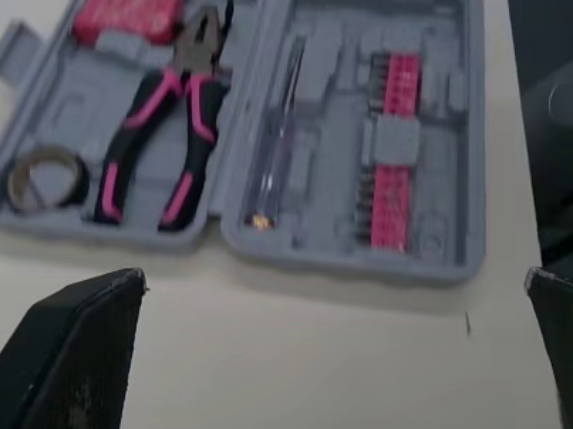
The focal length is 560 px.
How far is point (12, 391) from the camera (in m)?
0.061
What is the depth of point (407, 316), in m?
0.253
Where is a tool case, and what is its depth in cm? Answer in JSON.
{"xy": [354, 22], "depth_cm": 34.2}
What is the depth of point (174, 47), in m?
0.331
